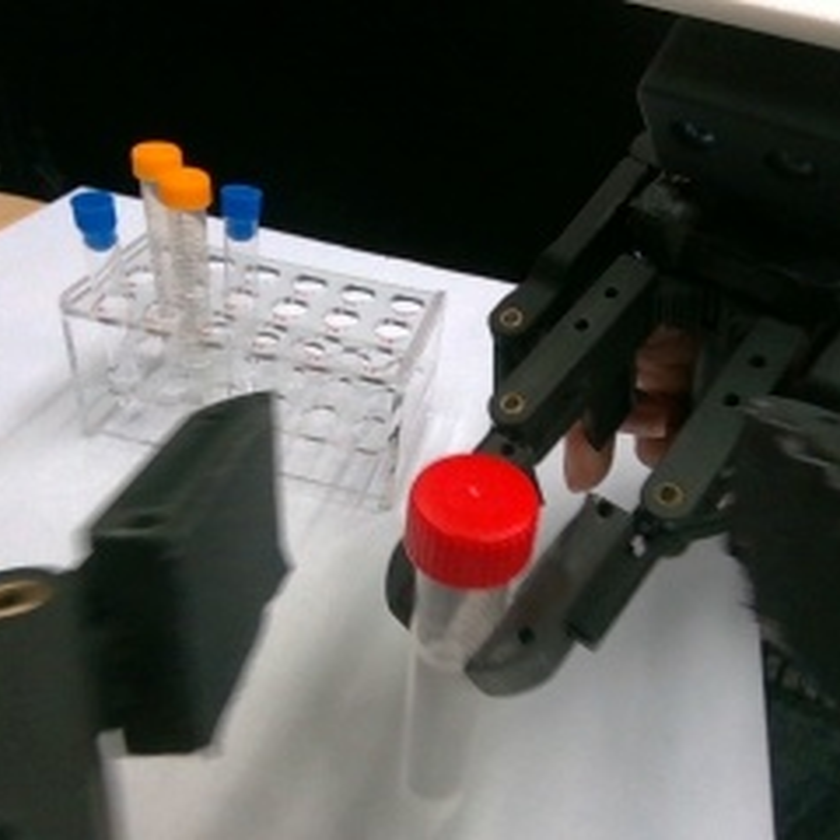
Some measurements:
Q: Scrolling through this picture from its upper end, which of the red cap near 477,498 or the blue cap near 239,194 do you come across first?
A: the blue cap
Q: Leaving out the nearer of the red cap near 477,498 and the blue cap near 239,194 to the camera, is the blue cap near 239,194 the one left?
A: yes
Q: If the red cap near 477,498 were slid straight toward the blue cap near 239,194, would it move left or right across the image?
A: left
